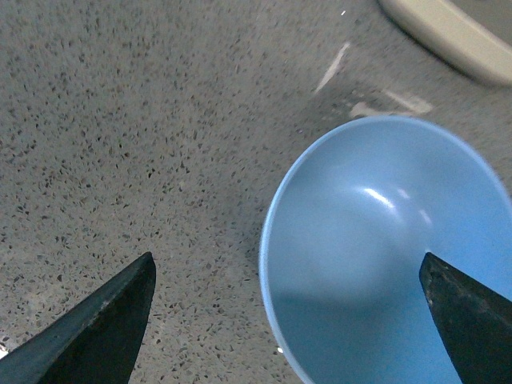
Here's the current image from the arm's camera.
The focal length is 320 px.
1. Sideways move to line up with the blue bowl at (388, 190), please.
It comes to 76 mm right.
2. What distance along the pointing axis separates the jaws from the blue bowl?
Estimated 100 mm.
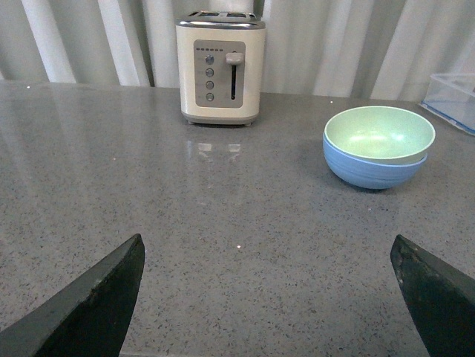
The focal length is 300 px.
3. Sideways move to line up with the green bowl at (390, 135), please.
It comes to 226 mm right.
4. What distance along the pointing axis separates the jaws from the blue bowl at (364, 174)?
Estimated 254 mm.
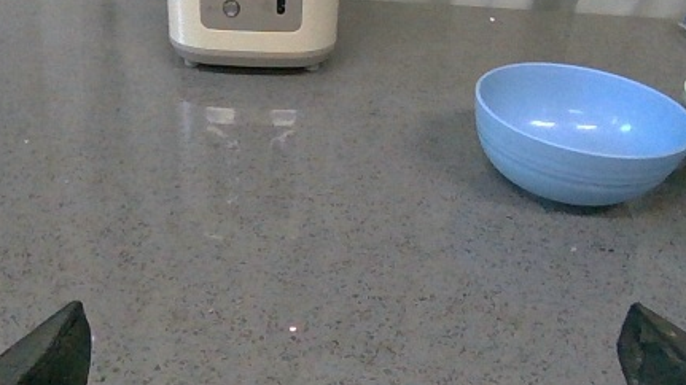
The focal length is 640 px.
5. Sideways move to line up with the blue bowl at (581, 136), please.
It comes to 207 mm right.
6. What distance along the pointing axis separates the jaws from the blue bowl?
Estimated 346 mm.
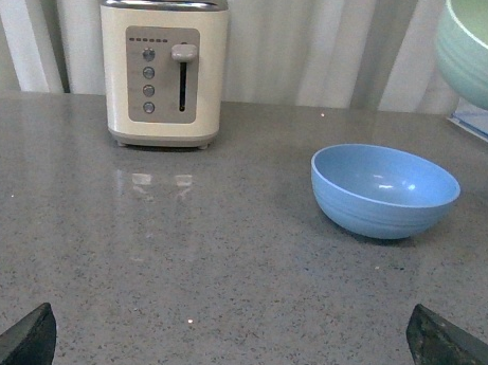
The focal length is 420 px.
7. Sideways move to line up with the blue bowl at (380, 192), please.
It comes to 205 mm right.
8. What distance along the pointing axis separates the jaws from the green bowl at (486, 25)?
Estimated 342 mm.
